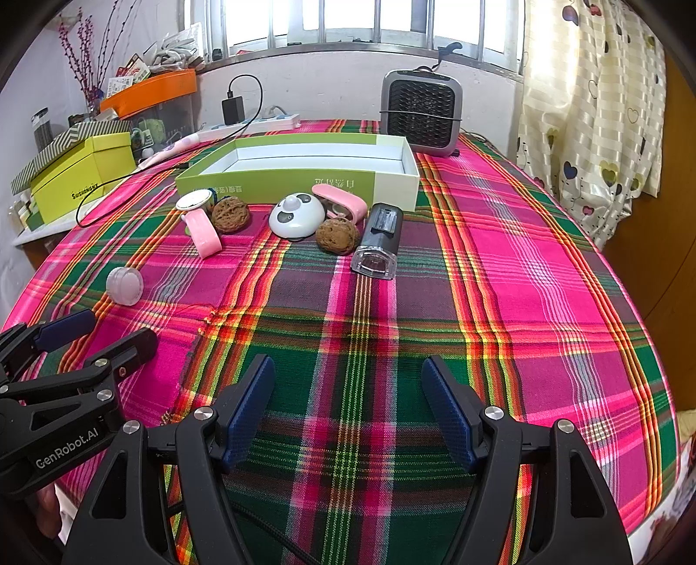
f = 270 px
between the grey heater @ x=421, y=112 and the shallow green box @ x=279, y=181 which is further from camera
The grey heater, it's more distant.
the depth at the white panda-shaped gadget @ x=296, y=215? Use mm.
Roughly 191 mm from the viewpoint.
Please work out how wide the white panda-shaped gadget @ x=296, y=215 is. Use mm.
Somewhere near 43 mm.
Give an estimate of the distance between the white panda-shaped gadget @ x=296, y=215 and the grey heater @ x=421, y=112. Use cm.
They're about 26.5 cm apart.
